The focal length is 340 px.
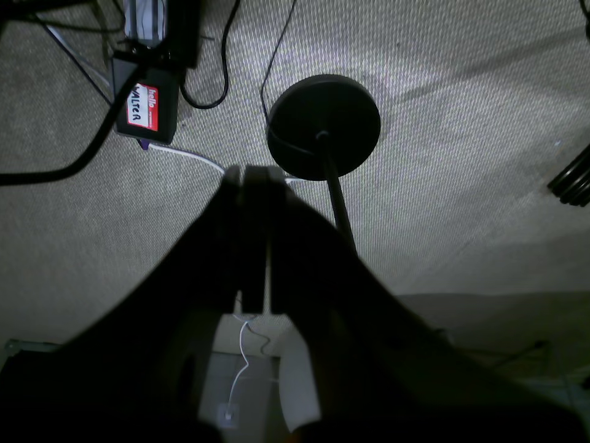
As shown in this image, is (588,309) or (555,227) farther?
(588,309)

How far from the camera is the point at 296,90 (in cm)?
58.1

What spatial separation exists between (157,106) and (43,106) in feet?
0.844

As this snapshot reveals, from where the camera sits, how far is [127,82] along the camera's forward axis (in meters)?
0.479

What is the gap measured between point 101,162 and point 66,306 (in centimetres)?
68.8

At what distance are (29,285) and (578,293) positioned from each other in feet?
5.762

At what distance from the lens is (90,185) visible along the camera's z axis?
712 millimetres

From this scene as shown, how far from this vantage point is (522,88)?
632 mm

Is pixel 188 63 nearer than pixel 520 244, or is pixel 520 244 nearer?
pixel 188 63

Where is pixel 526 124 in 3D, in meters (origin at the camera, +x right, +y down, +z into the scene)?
(0.437, -0.184, 0.687)

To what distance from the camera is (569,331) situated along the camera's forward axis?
4.560ft

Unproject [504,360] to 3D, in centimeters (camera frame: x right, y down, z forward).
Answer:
(91.6, 61.5, 158.1)

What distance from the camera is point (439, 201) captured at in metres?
0.823

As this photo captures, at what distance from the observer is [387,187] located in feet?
2.553

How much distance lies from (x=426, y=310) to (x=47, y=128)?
120.6 cm

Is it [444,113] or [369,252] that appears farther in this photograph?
[369,252]

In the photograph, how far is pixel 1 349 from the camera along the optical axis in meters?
1.301

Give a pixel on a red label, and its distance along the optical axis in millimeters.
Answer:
[145, 111], 511 millimeters
